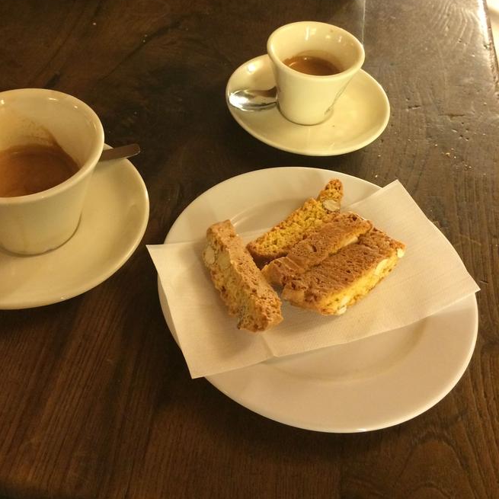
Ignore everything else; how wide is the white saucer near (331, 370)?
approx. 163 millimetres
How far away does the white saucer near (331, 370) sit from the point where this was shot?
approx. 524 millimetres
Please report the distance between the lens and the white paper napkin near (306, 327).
approx. 542 millimetres
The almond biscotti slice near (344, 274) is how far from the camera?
approx. 551 millimetres
